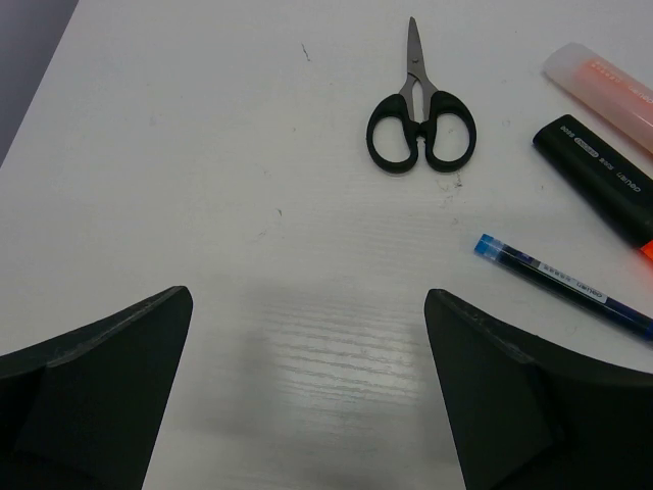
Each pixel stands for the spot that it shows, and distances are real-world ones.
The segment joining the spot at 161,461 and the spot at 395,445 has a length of 10.4 centimeters.
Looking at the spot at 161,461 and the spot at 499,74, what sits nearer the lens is the spot at 161,461.
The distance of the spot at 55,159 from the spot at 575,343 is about 31.3 centimeters.
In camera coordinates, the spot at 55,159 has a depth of 25.7 centimeters.
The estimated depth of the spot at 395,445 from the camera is 16.6 centimeters.
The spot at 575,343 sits 17.2 centimeters from the camera.
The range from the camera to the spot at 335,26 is 26.7 centimeters.
